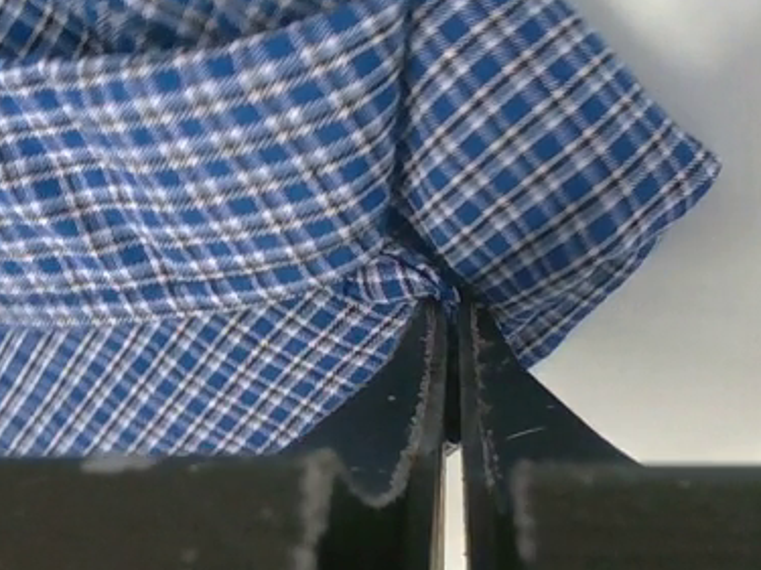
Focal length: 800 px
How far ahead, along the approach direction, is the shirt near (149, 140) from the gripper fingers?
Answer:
2.2 centimeters
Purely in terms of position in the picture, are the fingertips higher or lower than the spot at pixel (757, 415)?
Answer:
higher
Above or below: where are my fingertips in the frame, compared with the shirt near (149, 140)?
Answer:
below
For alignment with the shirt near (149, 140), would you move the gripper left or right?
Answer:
left
